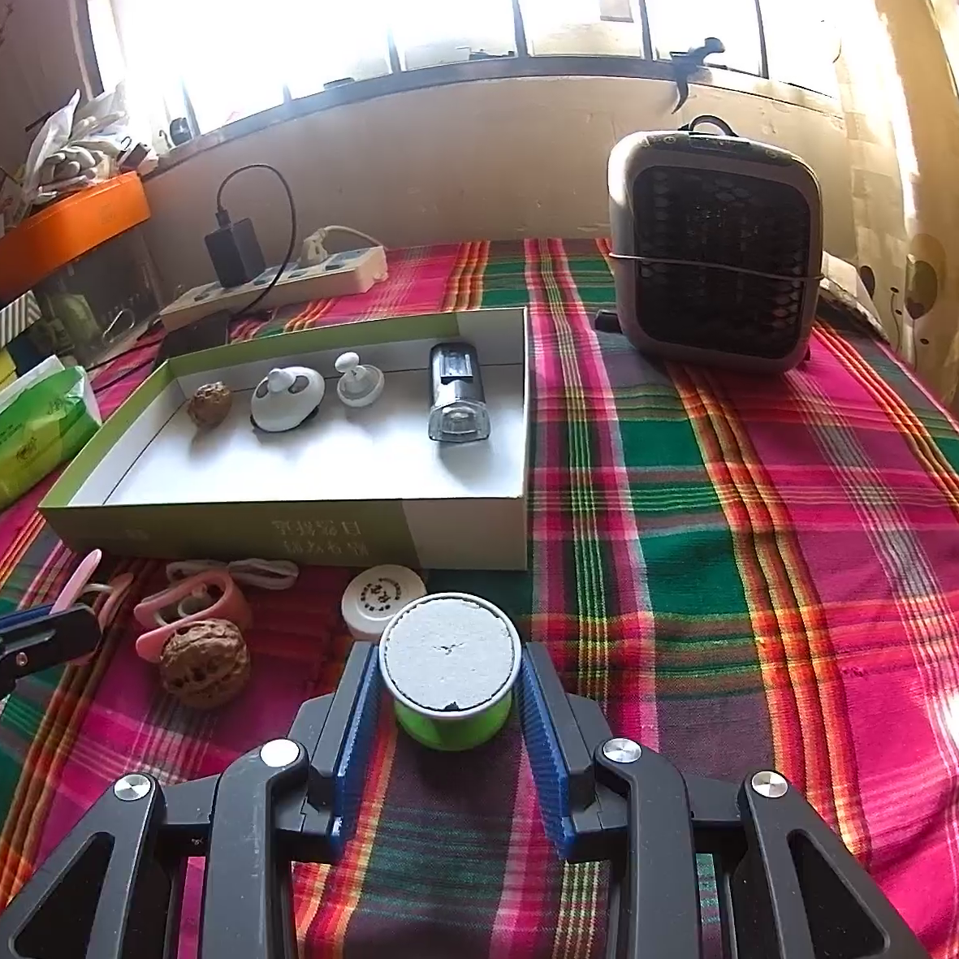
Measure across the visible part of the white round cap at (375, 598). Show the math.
Actual span ≈ 2.7 cm
Endpoints: (347, 627), (408, 567)
Span in the image = √((408 − 347)² + (627 − 567)²) = 86 px
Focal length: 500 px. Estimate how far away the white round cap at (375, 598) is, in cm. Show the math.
Depth = focal length × actual span ÷ span in the image = 500 × 2.7 ÷ 86 = 15.7 cm
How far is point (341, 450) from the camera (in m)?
0.237
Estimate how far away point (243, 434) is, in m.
0.265
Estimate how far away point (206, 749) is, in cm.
14.1
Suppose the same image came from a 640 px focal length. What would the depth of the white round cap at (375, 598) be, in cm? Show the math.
Depth = focal length × actual span ÷ span in the image = 640 × 2.7 ÷ 86 = 20.1 cm
